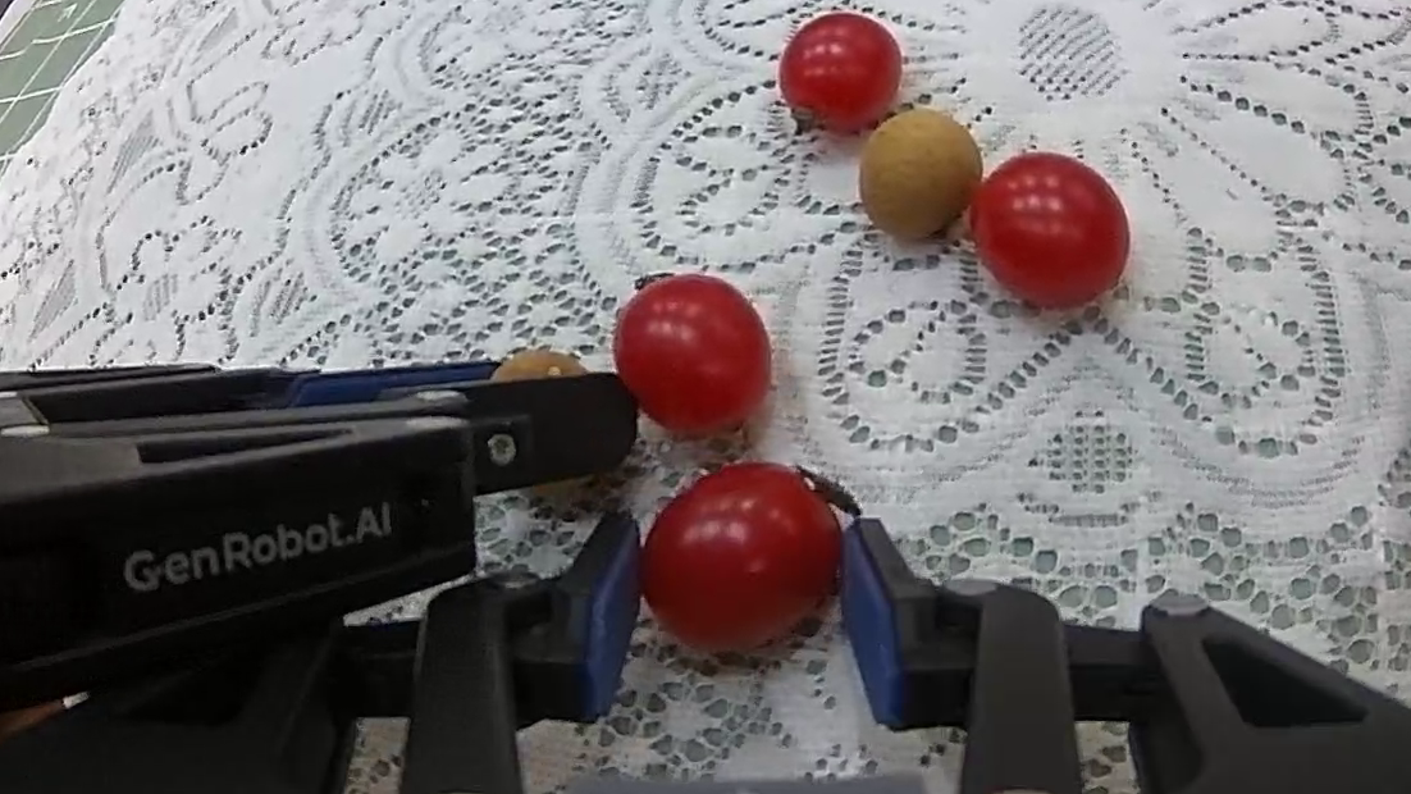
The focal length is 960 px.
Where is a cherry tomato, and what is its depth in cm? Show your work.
Position in the image: (743, 556)
Edges: (655, 618), (825, 499)
Size in pixels = √((825 − 655)² + (618 − 499)²) = 208 px
Real size ≈ 3.0 cm
Depth = focal length × real size / size in pixels = 960 × 3.0 / 208 = 13.8 cm
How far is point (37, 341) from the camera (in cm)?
27.1
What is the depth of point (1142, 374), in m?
0.177
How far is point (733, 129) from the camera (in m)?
0.243
